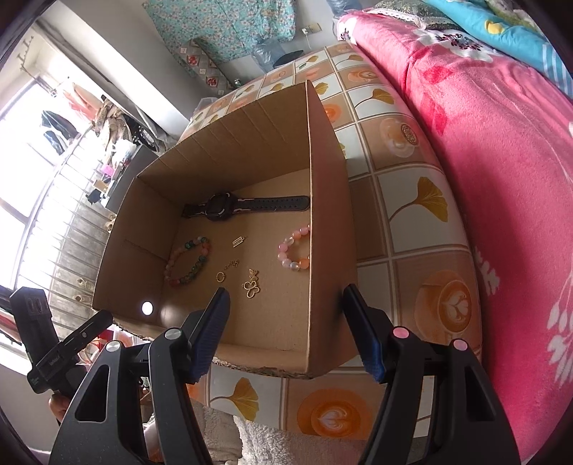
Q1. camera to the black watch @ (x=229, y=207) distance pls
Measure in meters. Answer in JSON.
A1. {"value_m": 0.292}

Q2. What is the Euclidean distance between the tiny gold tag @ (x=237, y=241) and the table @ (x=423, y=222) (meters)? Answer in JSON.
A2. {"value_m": 0.212}

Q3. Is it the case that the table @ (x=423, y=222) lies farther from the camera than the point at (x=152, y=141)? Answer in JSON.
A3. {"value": false}

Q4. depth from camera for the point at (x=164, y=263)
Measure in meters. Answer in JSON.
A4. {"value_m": 0.330}

